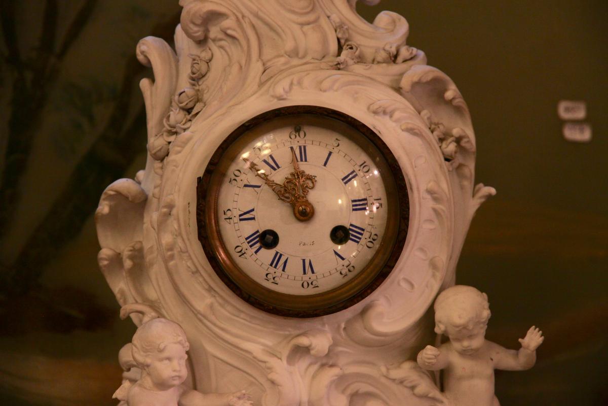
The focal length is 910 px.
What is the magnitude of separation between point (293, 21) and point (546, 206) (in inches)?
49.3

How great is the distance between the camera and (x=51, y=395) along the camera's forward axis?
295 centimetres

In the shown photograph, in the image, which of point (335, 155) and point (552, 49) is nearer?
point (335, 155)

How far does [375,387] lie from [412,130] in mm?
593

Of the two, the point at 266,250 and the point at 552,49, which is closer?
the point at 266,250

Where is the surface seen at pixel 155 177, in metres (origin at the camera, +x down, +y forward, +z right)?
(-0.06, 2.16, -0.36)

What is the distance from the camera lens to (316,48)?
2.14 meters

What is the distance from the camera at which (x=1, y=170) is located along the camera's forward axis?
3.06 meters

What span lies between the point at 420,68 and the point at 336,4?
0.26m

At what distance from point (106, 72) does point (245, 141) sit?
1261 mm

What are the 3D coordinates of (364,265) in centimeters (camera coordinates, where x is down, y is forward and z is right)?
(14, 199, 13)

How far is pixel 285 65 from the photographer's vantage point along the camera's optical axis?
6.97 ft

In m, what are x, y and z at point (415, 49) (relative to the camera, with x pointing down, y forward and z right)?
(-0.37, 2.18, 0.27)

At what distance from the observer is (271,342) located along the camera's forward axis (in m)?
2.05

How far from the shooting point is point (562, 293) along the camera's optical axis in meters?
2.93

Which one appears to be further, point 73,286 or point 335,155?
point 73,286

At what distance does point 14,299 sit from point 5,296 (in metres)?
0.03

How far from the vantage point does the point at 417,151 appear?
206 cm

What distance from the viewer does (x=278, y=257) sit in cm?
200

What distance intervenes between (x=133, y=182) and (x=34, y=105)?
112cm

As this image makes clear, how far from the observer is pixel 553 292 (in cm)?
293
